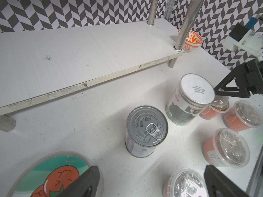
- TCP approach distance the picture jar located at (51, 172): 1.9cm
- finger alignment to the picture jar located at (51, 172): 11.0cm to the left / 3.6cm down
